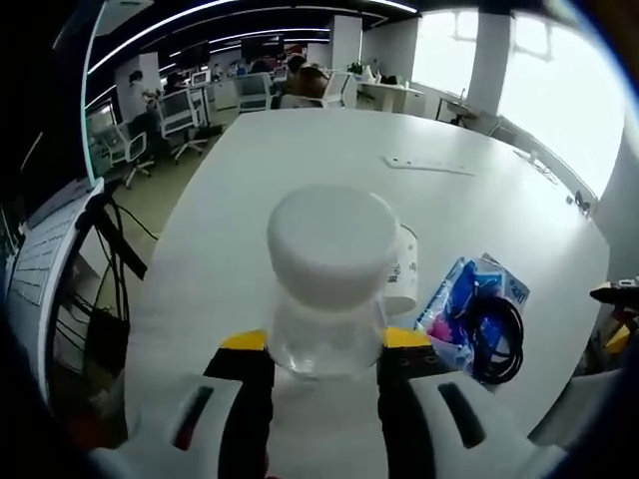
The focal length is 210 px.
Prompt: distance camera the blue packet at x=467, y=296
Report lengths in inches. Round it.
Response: 7

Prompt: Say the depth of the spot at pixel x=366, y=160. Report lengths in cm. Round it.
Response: 45

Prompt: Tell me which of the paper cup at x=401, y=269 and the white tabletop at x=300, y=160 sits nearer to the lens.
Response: paper cup

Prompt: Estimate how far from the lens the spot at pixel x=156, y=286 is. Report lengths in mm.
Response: 206

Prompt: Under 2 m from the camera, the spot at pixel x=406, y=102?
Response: No

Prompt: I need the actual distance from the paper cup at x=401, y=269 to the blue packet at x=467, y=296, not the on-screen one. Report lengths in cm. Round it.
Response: 9

